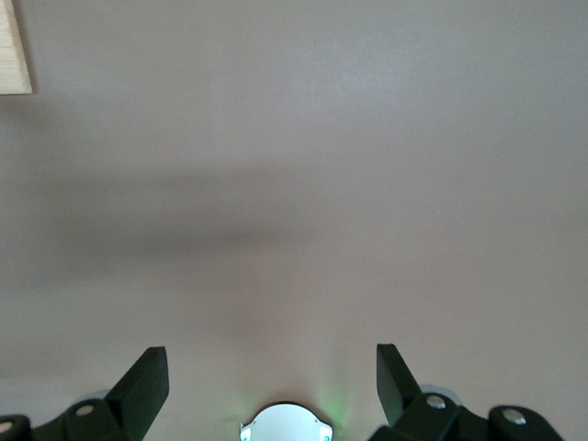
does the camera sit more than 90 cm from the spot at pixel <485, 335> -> No
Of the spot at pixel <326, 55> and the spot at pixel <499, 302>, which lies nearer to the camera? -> The spot at pixel <326, 55>
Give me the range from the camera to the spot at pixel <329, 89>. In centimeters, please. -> About 54.5 cm
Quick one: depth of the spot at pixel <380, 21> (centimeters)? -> About 51.7 cm
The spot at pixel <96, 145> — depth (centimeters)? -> About 57.2 cm
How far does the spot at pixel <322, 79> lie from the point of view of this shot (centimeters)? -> About 54.1 cm
